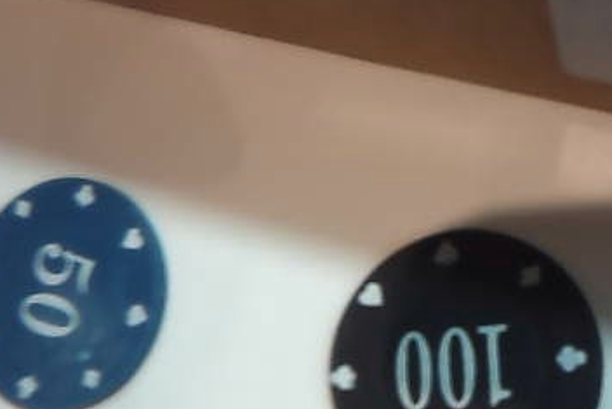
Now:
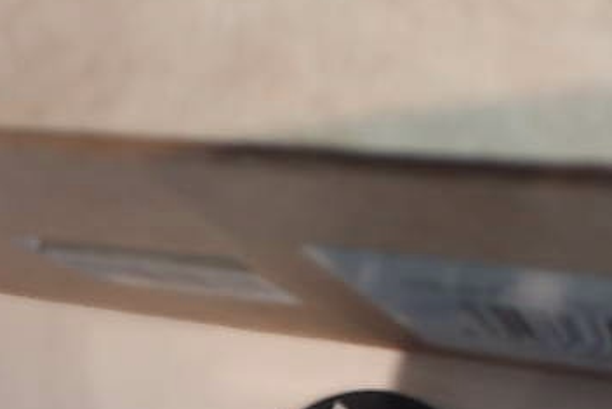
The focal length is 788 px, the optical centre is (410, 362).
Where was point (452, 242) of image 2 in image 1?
out of view
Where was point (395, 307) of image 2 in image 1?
out of view
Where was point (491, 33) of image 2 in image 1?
out of view
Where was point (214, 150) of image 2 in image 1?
out of view
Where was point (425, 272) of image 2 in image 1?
out of view
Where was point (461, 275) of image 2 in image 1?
out of view
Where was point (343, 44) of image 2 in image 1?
out of view
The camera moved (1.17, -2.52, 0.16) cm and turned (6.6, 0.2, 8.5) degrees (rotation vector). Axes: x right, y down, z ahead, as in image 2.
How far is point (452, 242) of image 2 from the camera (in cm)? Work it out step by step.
Same point in image 1: out of view, so can't triangulate
Depth by eye ≈ 5.6 cm
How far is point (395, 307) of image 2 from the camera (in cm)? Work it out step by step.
Same point in image 1: out of view, so can't triangulate
Depth by eye ≈ 8.3 cm
